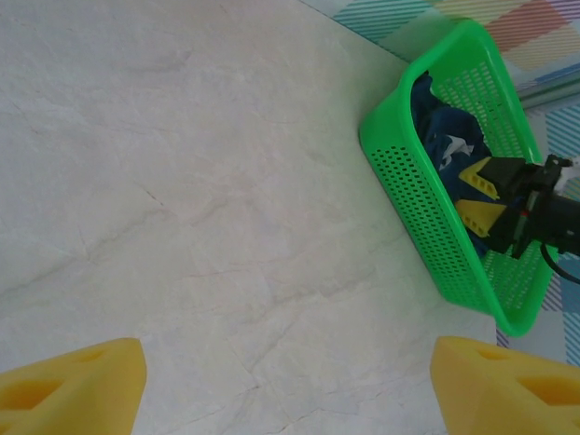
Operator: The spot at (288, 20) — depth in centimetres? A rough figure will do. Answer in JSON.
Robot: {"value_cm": 41}
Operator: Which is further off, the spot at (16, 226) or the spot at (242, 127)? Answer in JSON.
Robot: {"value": "spot at (242, 127)"}
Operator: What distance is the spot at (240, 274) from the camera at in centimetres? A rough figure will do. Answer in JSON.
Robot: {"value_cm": 34}
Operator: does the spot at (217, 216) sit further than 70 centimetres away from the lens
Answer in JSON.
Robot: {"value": false}
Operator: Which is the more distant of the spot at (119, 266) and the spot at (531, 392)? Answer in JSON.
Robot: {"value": "spot at (119, 266)"}
